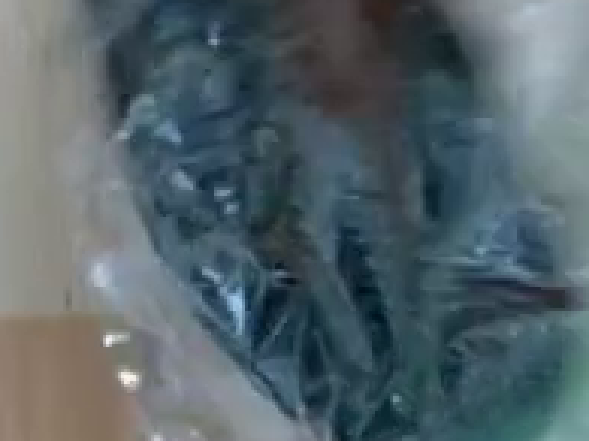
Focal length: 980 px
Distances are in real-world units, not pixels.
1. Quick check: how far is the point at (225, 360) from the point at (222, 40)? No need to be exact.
2 inches
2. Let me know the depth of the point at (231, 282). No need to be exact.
Approximately 6 inches.
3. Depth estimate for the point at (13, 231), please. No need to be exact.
It's 6 inches away.
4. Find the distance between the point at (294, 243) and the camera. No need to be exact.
Close to 6 inches.
